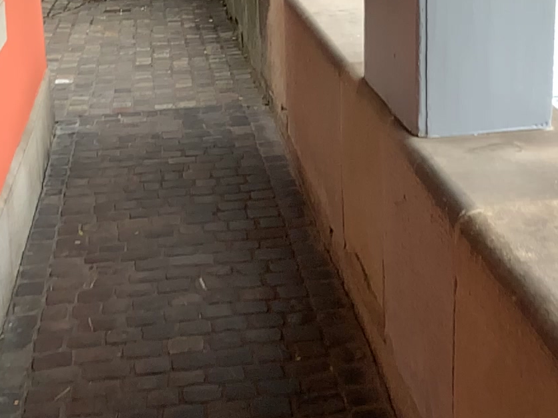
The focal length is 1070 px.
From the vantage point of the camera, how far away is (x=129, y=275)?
11.3 feet

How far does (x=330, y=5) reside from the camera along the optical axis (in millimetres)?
3498

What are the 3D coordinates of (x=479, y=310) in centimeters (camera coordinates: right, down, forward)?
(34, 17, 182)

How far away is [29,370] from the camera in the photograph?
293 cm

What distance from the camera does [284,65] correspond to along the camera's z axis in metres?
4.20

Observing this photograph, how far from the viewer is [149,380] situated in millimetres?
2833

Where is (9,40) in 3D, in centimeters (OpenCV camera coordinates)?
(-93, -58, 370)

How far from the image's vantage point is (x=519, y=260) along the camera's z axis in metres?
1.72

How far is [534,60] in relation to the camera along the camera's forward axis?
2.30m

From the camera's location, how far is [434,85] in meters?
2.24

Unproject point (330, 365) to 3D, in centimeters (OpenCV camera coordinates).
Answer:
(14, 41, 286)

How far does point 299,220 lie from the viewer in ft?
12.5
